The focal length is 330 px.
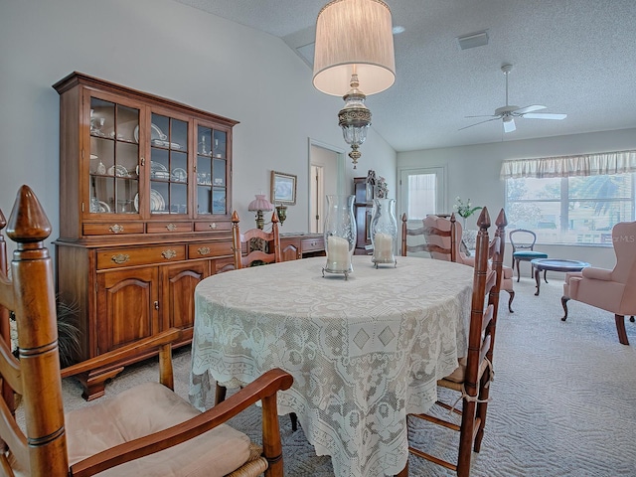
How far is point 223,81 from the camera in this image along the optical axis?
3.29 m

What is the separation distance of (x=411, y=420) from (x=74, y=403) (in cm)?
187

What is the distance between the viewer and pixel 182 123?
2604 millimetres

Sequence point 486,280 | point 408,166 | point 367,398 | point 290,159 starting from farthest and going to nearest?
point 408,166, point 290,159, point 486,280, point 367,398

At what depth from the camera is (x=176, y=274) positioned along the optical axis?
2.43m

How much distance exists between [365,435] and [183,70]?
319cm

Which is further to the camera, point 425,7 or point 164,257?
point 425,7

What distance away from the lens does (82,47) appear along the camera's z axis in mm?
2305

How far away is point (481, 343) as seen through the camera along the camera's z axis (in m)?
1.18

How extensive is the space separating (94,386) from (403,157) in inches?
268

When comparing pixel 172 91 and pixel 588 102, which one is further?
pixel 588 102

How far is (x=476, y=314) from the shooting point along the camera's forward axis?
3.63ft

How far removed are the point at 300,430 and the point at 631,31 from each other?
4.62 meters

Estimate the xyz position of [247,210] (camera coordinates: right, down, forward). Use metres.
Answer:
(-0.74, -0.30, 3.52)

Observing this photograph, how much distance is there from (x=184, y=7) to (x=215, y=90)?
0.70 metres

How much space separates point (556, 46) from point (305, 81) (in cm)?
283

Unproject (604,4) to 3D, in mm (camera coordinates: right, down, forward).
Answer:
(2577, -2103, 2980)

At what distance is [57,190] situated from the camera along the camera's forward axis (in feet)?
7.26

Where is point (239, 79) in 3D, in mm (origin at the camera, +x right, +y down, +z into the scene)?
(-813, -1663, 3457)

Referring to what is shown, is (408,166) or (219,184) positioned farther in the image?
(408,166)

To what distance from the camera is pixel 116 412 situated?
959mm

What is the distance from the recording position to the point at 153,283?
7.50ft

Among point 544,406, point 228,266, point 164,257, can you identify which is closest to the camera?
point 544,406
